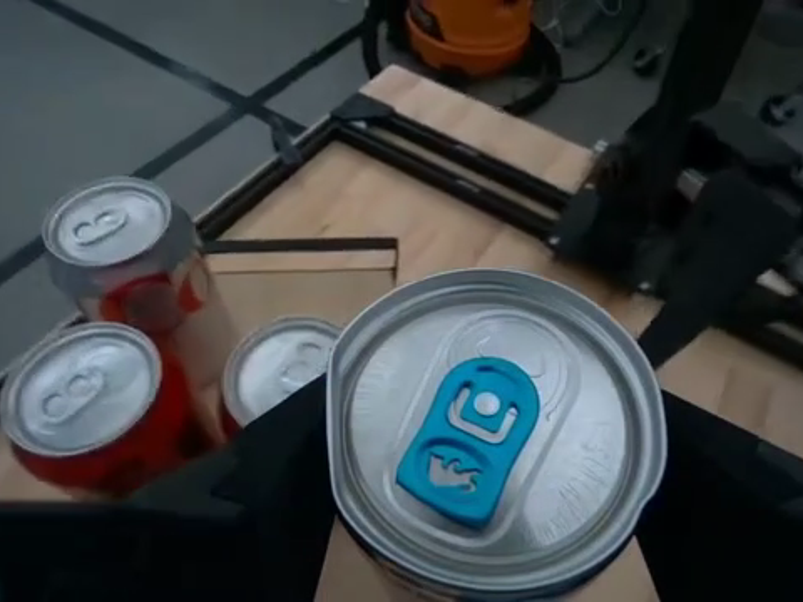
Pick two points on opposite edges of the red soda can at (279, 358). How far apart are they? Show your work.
True size ≈ 5.0 cm
Edge pixels: (221, 400), (329, 324)
Apparent size = sqrt((329 - 221)^2 + (400 - 324)^2) = 132 px
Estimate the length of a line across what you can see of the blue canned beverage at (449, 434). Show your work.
True size ≈ 5.1 cm
Edge pixels: (328, 434), (663, 434)
Apparent size = 663 - 328 = 335 px
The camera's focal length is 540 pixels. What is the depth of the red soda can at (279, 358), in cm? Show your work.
Distance from the camera = focal length * true size / apparent size = 540 * 5.0 / 132 = 20.5 cm
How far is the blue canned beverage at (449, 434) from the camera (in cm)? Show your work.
Distance from the camera = focal length * true size / apparent size = 540 * 5.1 / 335 = 8.2 cm
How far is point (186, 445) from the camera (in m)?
0.22
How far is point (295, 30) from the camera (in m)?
2.34
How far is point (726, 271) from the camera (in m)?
0.17
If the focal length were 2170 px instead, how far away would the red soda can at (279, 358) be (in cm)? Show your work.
Distance from the camera = focal length * true size / apparent size = 2170 * 5.0 / 132 = 82.2 cm
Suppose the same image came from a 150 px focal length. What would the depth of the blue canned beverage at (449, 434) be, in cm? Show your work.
Distance from the camera = focal length * true size / apparent size = 150 * 5.1 / 335 = 2.3 cm
